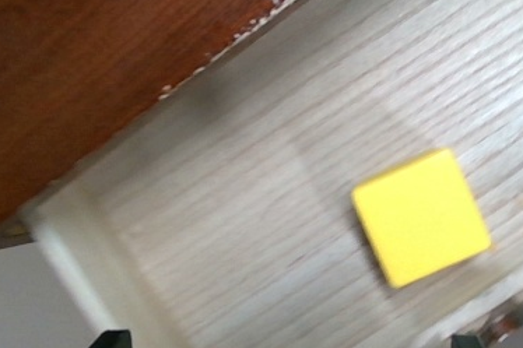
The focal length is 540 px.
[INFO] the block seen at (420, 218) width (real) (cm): 5.2
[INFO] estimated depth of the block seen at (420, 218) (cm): 24.3
